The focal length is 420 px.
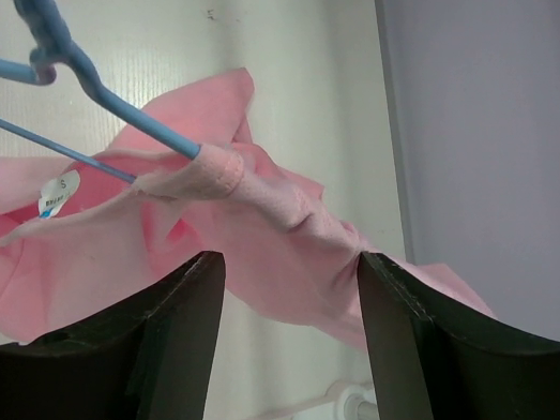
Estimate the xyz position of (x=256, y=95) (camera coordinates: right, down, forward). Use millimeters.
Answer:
(-30, -145, 533)

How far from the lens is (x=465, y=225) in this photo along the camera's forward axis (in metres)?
0.590

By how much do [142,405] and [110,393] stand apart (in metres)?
0.015

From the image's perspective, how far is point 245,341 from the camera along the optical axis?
48.8 cm

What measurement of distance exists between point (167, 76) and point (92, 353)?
0.461 meters

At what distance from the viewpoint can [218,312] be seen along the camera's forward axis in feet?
0.483

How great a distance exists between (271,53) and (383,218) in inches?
11.16

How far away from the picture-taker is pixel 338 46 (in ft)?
2.021

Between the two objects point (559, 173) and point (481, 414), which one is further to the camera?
point (559, 173)

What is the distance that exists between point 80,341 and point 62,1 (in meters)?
0.466

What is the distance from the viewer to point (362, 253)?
0.455 ft

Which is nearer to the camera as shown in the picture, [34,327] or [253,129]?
[34,327]

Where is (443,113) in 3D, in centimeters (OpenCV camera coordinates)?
(24.1, -14.2, 60.9)

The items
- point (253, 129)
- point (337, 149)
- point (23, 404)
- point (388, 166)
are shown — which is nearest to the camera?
point (23, 404)

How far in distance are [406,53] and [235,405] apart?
562 mm

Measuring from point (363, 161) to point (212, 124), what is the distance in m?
0.236

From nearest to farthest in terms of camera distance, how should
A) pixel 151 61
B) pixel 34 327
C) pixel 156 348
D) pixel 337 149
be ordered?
pixel 156 348 < pixel 34 327 < pixel 151 61 < pixel 337 149

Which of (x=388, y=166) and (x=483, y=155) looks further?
(x=388, y=166)

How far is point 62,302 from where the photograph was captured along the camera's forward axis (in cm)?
36.1

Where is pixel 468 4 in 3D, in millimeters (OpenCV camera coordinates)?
(260, -283, 565)

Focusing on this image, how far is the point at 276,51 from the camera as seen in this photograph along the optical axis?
1.828 feet

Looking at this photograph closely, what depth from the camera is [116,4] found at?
0.456 meters

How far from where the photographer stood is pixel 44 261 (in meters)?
0.356
